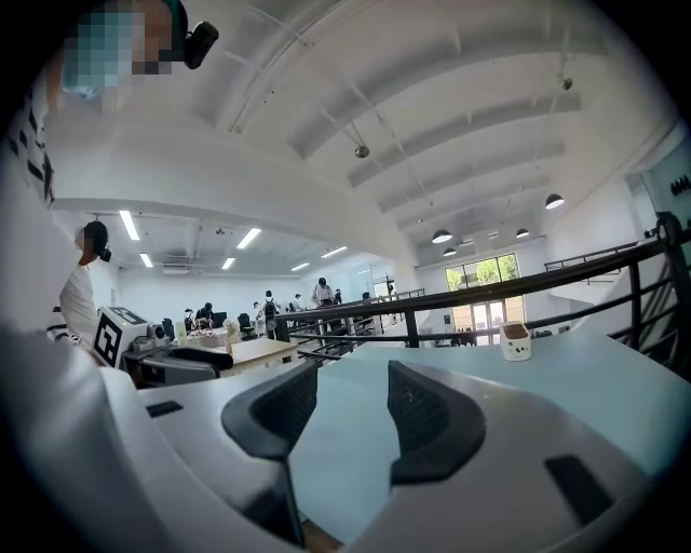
**From the camera, how far is the point at 310,245 in m?**
5.73 m

**Who is nearer to the camera, the point at 388,173 or the point at 486,247?**
the point at 388,173

**what depth is the point at 213,204 at
[m]**
1.39 m

**Now find how far the point at 244,258 is from the point at 486,247. [m]**
8.79 m

